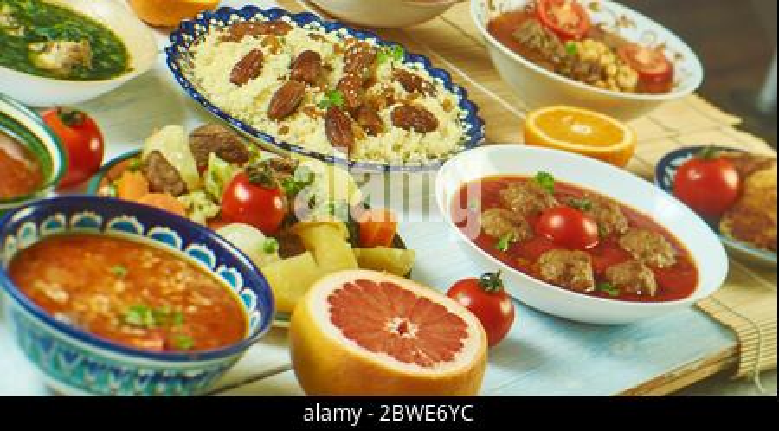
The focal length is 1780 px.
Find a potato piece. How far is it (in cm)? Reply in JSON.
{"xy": [328, 246], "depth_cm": 101.8}
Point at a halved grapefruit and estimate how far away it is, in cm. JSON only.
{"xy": [385, 338], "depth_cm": 94.0}
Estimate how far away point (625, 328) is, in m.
1.096
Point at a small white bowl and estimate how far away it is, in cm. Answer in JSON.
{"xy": [603, 186], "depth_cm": 119.7}
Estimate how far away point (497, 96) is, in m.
1.365
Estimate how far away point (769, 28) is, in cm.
125.6
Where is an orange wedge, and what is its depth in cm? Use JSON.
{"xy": [580, 134], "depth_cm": 124.2}
